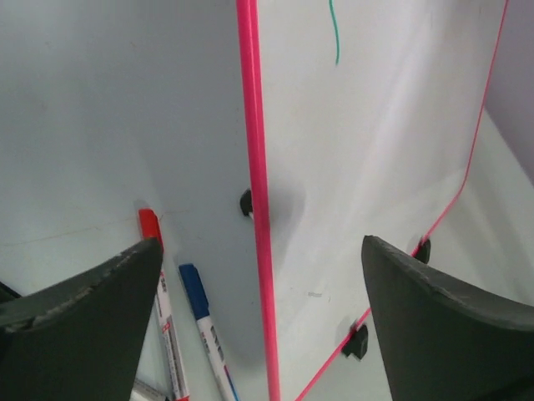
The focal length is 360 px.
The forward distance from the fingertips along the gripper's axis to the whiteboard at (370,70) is 10 cm.
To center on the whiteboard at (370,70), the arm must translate right.
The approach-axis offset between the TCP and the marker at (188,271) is 5 cm.
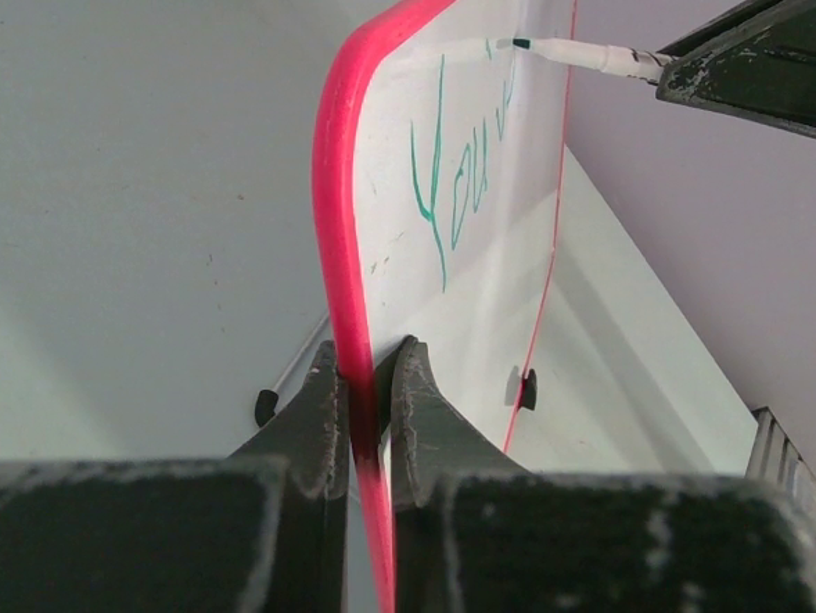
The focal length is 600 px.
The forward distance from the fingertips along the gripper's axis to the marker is 13 cm.
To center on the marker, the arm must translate right.
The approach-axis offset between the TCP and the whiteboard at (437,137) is 4 cm.
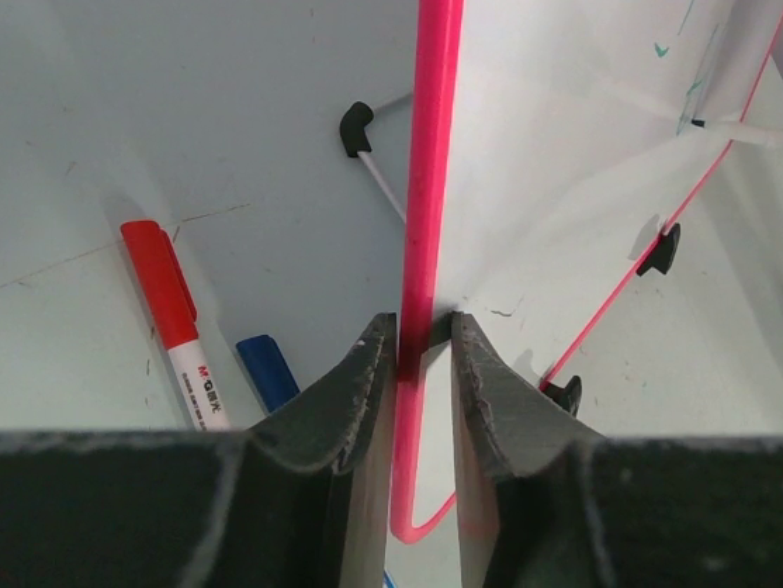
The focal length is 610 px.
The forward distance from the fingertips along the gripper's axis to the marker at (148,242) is 4 cm.
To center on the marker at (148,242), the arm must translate left.
